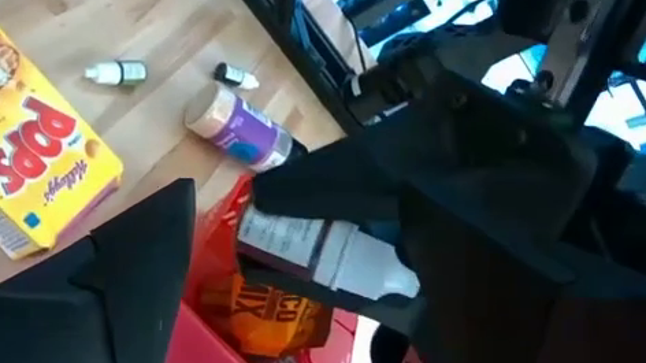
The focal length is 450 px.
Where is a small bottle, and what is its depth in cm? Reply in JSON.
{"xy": [318, 249], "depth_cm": 11.4}
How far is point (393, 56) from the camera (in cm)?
50.4
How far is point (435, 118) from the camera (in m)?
0.138
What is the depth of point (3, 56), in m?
0.256
